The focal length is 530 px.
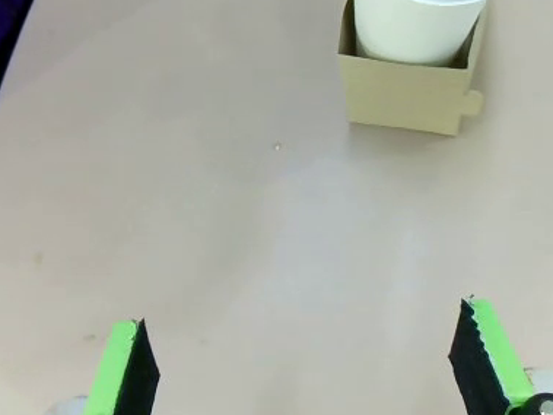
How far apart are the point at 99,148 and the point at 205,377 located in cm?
21.6

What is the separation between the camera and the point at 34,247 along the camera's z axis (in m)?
0.428

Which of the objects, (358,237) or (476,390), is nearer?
(476,390)

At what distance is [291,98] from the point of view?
1.367 ft

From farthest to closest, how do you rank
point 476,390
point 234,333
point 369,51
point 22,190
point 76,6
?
point 76,6 > point 22,190 > point 234,333 > point 369,51 > point 476,390

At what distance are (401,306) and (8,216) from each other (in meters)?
0.349

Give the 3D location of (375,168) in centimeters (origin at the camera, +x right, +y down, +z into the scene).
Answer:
(7.3, -2.8, 38.4)

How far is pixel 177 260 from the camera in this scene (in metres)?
0.396

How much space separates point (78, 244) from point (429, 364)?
29.0 centimetres

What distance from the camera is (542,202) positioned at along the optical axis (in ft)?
1.143

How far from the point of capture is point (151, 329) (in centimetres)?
38.4

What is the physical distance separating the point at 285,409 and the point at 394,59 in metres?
0.242

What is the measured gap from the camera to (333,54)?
16.55 inches

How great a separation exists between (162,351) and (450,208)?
233 mm

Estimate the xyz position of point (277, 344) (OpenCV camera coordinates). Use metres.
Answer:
(0.001, 0.095, 0.362)

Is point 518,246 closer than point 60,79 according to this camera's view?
Yes

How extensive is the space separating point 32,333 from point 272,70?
0.978ft

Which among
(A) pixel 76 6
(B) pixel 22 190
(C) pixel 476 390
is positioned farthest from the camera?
(A) pixel 76 6

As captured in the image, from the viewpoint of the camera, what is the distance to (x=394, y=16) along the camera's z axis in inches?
10.59

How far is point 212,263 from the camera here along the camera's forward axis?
390 millimetres

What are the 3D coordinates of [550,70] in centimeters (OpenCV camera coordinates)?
(22.0, -10.8, 37.6)

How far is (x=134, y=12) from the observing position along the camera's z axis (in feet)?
1.586

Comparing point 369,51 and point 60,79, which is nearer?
point 369,51
